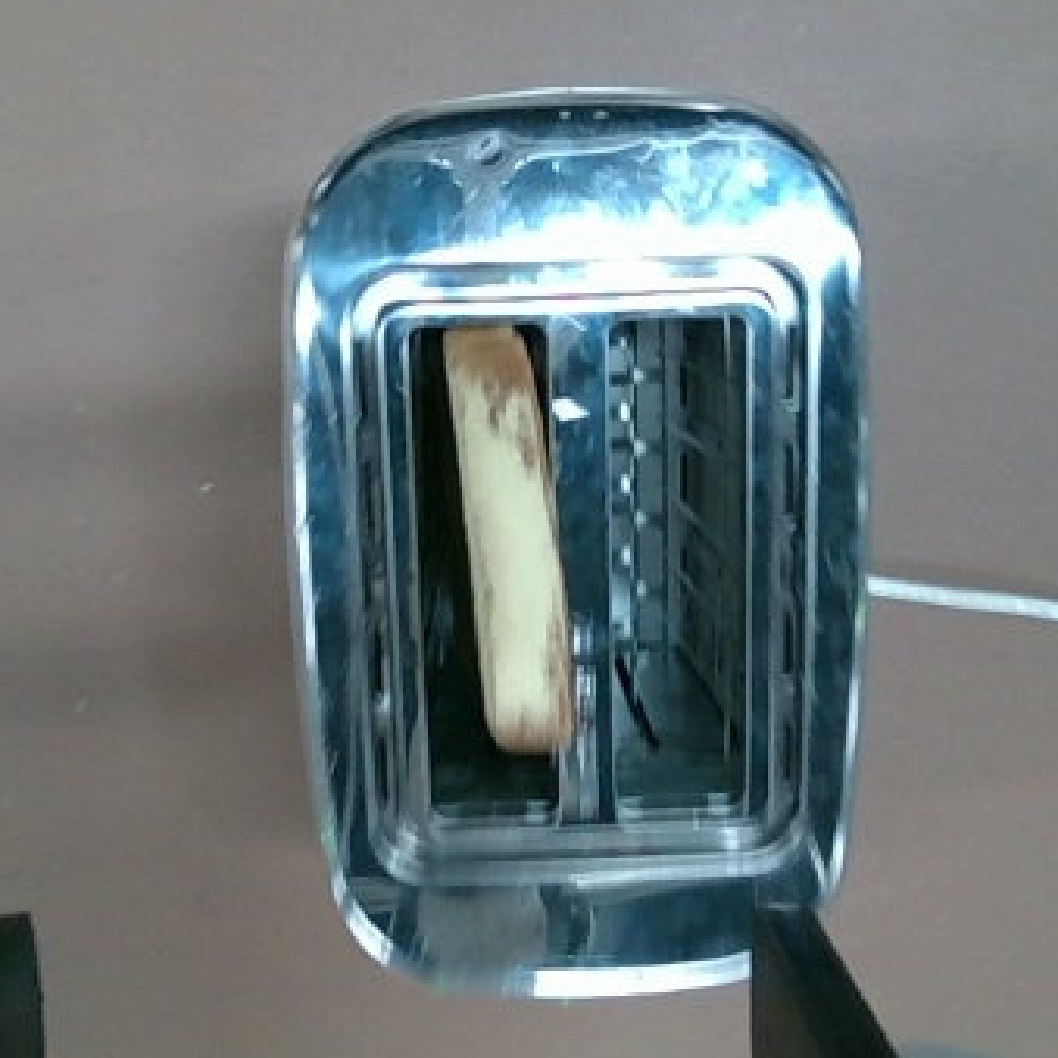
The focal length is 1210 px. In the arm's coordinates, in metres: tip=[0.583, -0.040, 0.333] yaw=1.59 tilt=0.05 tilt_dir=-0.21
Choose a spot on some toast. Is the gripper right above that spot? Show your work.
Toast: pixel (510, 535)
Where the gripper would land: (438, 594)
Gap right in the image ≈ 0.019 m
Gap up in the image ≈ 0.026 m
Image right, in the arm's axes = (cos(yaw), sin(yaw)) = (cos(1.59), sin(1.59)) = (-0.019, 1.000)
Image up, in the arm's axes = (-sin(yaw), cos(yaw)) = (-1.000, -0.019)
Move = gap right * image right + gap up * image up = 0.019 * (-0.019, 1.000) + 0.026 * (-1.000, -0.019) = (-0.026, 0.019) m
New position = tip + move = (0.583, -0.040) + (-0.026, 0.019) = (0.557, -0.021) m
Length of the move = sqrt((-0.026)^2 + 0.019^2) = 0.032 m
Lined up (within 0.02 m)? 0.032 >= 0.02, so no
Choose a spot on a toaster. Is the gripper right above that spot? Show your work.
Toaster: pixel (563, 201)
Where the gripper would land: (438, 594)
Gap right in the image ≈ 0.034 m
Gap up in the image ≈ 0.106 m
Image right, in the arm's axes = (cos(yaw), sin(yaw)) = (cos(1.59), sin(1.59)) = (-0.019, 1.000)
Image up, in the arm's axes = (-sin(yaw), cos(yaw)) = (-1.000, -0.019)
Move = gap right * image right + gap up * image up = 0.034 * (-0.019, 1.000) + 0.106 * (-1.000, -0.019) = (-0.107, 0.032) m
New position = tip + move = (0.583, -0.040) + (-0.107, 0.032) = (0.476, -0.008) m
Length of the move = sqrt((-0.107)^2 + 0.032^2) = 0.112 m
Lined up (within 0.02 m)? 0.112 >= 0.02, so no
